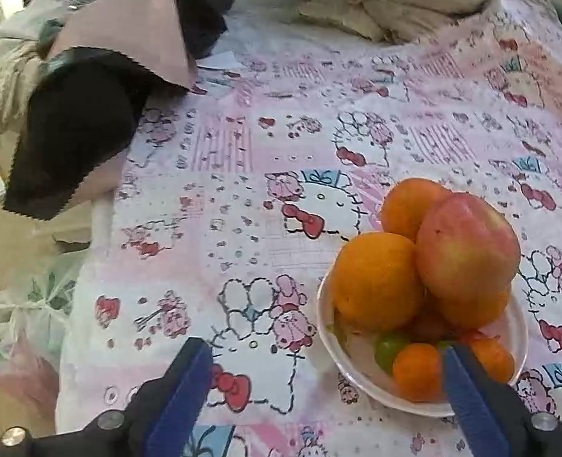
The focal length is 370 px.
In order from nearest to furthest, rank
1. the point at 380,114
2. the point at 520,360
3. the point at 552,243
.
the point at 520,360
the point at 552,243
the point at 380,114

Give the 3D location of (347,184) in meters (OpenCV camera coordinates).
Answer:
(0.084, -0.057, 0.468)

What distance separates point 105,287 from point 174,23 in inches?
18.48

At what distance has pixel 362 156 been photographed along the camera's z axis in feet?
1.70

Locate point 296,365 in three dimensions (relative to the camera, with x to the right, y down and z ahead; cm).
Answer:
(1.1, 11.0, 28.6)

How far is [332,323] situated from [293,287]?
61 mm

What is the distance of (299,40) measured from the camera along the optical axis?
0.97 metres

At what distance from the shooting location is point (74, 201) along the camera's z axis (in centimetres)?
44.7

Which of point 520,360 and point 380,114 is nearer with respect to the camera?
point 520,360

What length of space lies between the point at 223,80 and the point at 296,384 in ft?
1.98

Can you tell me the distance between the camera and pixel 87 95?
396mm

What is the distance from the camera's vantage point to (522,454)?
53mm

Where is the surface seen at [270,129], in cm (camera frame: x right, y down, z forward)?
(-1.8, -14.9, 55.0)

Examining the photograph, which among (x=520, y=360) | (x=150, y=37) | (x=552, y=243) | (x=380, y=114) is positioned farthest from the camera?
(x=380, y=114)

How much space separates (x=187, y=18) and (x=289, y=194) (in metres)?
0.47

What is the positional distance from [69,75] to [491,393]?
1.539 feet

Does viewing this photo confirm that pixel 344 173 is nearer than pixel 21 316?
Yes

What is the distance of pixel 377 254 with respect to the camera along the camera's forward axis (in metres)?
0.28

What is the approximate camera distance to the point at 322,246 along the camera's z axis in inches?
15.36

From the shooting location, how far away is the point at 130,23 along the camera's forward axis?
18.63 inches

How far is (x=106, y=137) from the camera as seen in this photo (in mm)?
456

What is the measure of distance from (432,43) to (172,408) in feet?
3.19

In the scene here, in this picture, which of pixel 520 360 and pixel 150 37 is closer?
pixel 520 360
